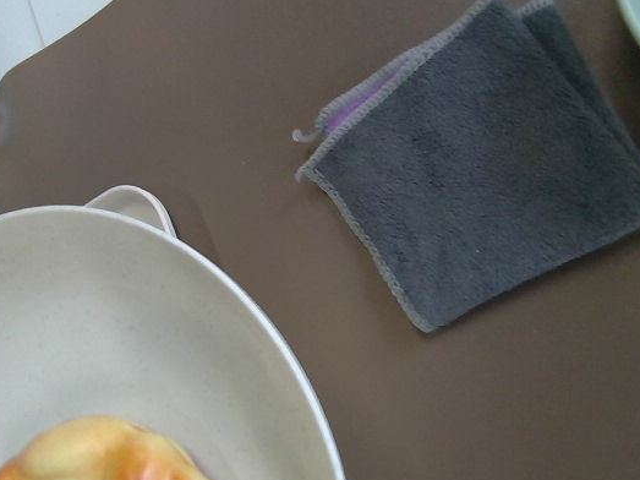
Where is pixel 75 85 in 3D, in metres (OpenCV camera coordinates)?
(-0.170, -0.108, 0.388)

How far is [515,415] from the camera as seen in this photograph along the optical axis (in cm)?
26.9

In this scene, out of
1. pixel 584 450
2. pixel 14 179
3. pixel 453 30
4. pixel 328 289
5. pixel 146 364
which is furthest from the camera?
pixel 14 179

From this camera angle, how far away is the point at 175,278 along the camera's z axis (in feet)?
0.589

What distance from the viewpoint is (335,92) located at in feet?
1.022

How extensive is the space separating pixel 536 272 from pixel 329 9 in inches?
7.04

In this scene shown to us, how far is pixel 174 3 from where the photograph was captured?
1.170 feet

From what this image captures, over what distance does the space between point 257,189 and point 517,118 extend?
0.473 ft

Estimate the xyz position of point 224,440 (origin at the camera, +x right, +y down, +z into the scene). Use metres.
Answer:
(-0.031, 0.065, 0.183)

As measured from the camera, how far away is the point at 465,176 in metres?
0.279

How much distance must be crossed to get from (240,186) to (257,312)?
0.175m

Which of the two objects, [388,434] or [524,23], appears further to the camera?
[388,434]

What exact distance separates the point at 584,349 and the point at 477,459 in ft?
0.240

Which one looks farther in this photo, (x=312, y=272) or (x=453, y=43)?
(x=312, y=272)

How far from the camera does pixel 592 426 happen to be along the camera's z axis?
10.07 inches

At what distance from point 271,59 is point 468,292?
0.564 ft

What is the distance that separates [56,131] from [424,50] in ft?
0.857

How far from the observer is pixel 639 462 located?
24.8 cm

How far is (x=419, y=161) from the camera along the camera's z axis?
0.945ft

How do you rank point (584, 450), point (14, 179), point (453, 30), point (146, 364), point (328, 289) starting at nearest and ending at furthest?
point (146, 364)
point (584, 450)
point (453, 30)
point (328, 289)
point (14, 179)

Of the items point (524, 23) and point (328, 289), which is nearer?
point (524, 23)

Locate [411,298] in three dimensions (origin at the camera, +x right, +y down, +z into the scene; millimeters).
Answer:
(46, 29, 288)

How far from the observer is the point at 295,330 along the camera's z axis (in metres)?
0.316
